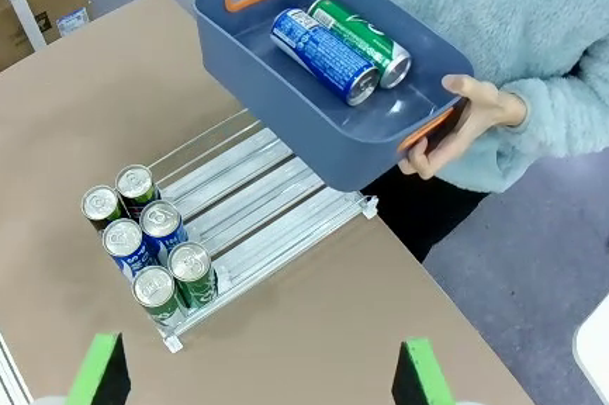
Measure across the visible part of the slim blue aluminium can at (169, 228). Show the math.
Physical span ~ 4.6 cm
Opposite edges: (148, 238), (182, 224)
Apparent span = sqrt((182 - 148)**2 + (238 - 224)**2) = 37 px
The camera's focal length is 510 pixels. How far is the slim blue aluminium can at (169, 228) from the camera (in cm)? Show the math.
Distance = focal length * physical span / apparent span = 510 * 4.6 / 37 = 63.4 cm
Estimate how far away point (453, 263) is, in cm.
171.1
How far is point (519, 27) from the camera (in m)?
0.515
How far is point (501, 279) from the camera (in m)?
1.681
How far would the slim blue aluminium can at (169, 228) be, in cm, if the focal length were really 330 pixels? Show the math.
Distance = focal length * physical span / apparent span = 330 * 4.6 / 37 = 41.0 cm
